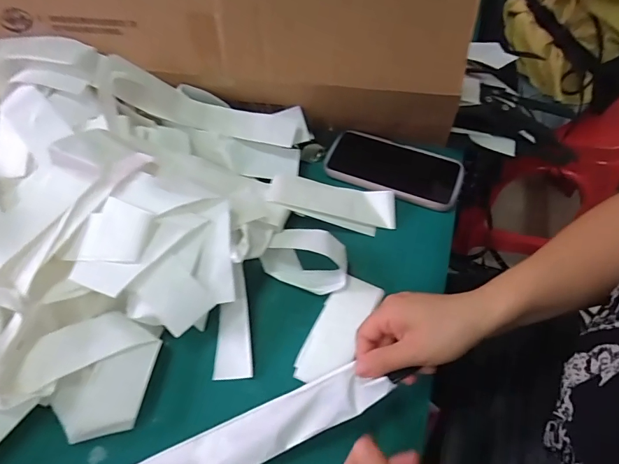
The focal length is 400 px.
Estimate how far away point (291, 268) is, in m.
0.415
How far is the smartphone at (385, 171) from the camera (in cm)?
50.7
